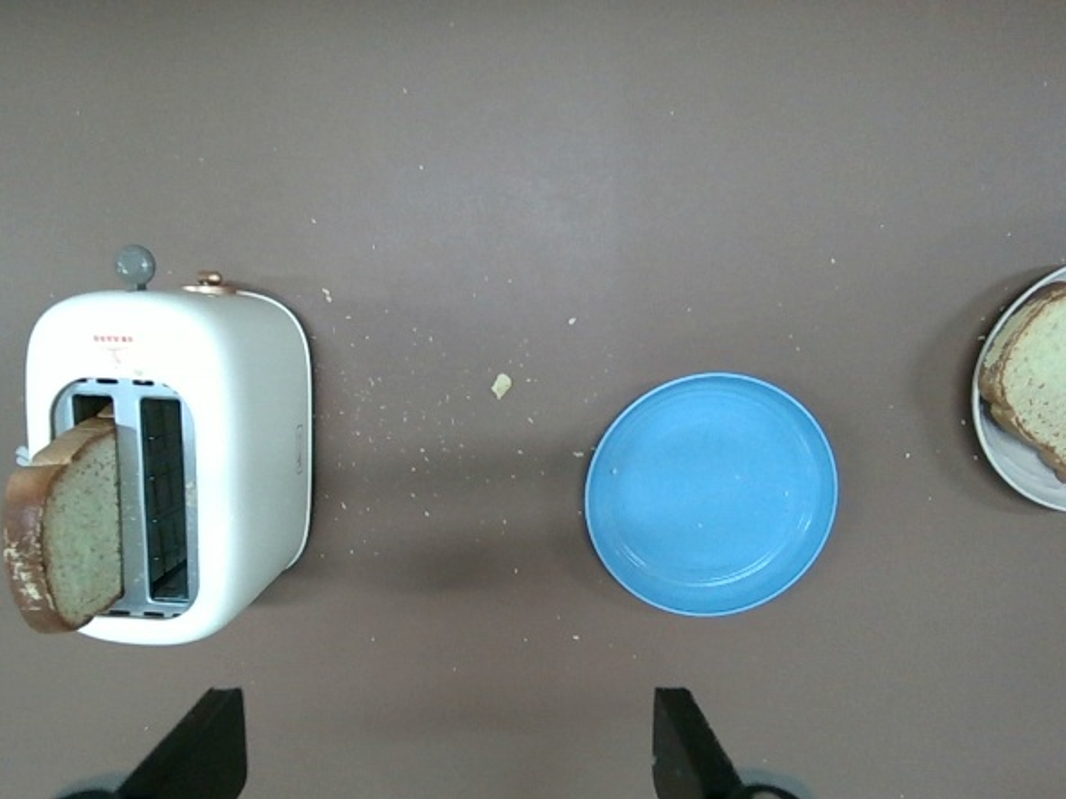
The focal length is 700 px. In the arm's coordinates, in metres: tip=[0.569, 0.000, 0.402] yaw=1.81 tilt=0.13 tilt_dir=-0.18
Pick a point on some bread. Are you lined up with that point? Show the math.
Bread: pixel (60, 511)
Going straight down, the gripper lands at: (509, 412)
Error right in the picture ≈ -0.232 m
Error up in the picture ≈ -0.012 m
Picture right, in the arm's axes = (cos(yaw), sin(yaw)) = (cos(1.81), sin(1.81)) = (-0.237, 0.972)
Picture up, in the arm's axes = (-sin(yaw), cos(yaw)) = (-0.972, -0.237)
Move = error right × picture right + error up × picture up = -0.232 × (-0.237, 0.972) + (-0.012) × (-0.972, -0.237) = (0.067, -0.223) m
Target = tip + move = (0.569, 0.000) + (0.067, -0.223) = (0.636, -0.223) m
Distance to move = √(0.067² + (-0.223)²) = 0.233 m
Lined up (within 0.02 m)? 0.233 ≥ 0.02, so no
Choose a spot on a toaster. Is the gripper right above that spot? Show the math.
Toaster: pixel (198, 368)
Going straight down, the gripper lands at: (509, 412)
Error right in the picture ≈ -0.176 m
Error up in the picture ≈ 0.056 m
Picture right, in the arm's axes = (cos(yaw), sin(yaw)) = (cos(1.81), sin(1.81)) = (-0.237, 0.972)
Picture up, in the arm's axes = (-sin(yaw), cos(yaw)) = (-0.972, -0.237)
Move = error right × picture right + error up × picture up = -0.176 × (-0.237, 0.972) + 0.056 × (-0.972, -0.237) = (-0.013, -0.184) m
Target = tip + move = (0.569, 0.000) + (-0.013, -0.184) = (0.556, -0.184) m
Distance to move = √((-0.013)² + (-0.184)²) = 0.184 m
Lined up (within 0.02 m)? 0.184 ≥ 0.02, so no
